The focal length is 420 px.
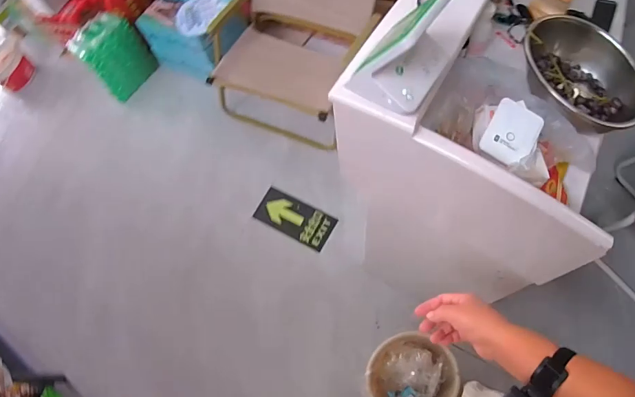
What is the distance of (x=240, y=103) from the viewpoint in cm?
159.3

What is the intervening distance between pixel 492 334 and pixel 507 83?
0.430 metres

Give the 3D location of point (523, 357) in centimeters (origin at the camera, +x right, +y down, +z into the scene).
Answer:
(23.7, 17.2, 41.5)

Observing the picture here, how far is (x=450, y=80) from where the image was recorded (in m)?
0.652

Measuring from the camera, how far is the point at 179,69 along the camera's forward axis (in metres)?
1.598

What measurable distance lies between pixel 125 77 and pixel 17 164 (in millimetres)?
697

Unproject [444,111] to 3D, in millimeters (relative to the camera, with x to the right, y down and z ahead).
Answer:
(193, -141, 630)

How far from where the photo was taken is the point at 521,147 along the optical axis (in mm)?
572

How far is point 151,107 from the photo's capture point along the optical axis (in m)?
1.637

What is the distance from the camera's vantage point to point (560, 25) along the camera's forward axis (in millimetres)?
613

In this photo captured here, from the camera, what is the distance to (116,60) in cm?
147.4

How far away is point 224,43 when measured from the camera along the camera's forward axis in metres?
1.368

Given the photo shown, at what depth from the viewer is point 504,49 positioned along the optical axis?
2.321 ft

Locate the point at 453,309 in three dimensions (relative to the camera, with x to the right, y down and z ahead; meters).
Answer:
(0.172, 0.136, 0.498)
